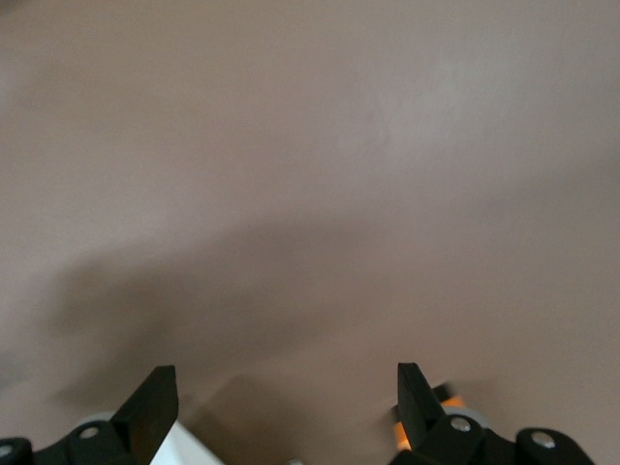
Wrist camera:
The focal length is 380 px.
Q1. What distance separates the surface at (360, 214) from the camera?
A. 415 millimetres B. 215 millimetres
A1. A.

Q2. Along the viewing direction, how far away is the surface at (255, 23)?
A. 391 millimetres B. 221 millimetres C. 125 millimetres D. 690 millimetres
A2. A.

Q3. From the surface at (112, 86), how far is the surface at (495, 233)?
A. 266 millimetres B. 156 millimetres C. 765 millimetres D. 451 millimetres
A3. D.

